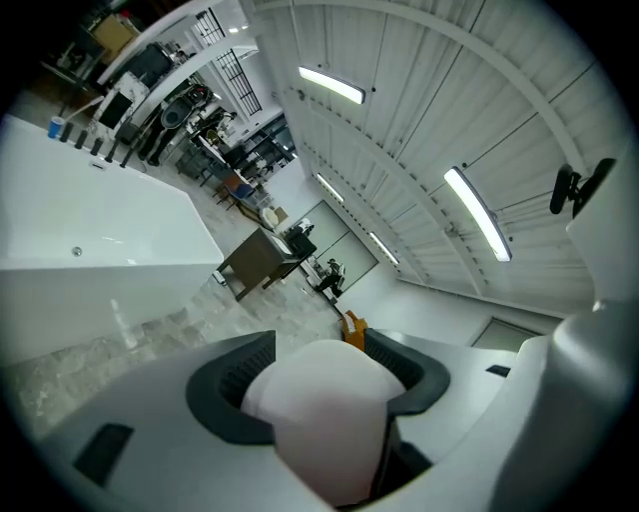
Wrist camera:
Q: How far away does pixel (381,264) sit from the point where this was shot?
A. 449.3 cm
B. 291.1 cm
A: A.
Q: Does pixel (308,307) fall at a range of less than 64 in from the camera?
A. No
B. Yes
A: A.
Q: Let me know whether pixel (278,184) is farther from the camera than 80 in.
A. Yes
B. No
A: A.
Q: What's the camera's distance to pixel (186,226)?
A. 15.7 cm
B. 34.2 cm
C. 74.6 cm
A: C.
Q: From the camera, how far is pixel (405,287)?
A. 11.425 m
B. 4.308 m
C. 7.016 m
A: B.
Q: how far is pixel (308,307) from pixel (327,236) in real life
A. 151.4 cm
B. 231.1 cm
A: B.
